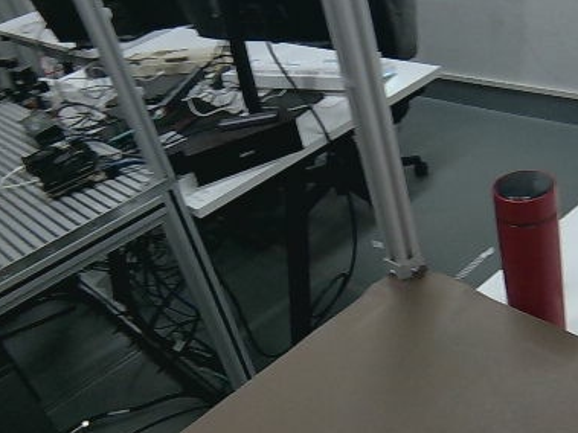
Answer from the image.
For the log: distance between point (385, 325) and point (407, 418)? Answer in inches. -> 5.4 inches
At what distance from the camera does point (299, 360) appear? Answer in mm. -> 742 millimeters
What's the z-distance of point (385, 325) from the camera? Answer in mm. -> 750 millimeters
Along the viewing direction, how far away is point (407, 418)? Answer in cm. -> 63.2 centimeters
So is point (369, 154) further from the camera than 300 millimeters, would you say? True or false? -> true
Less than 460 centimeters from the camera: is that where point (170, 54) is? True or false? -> true
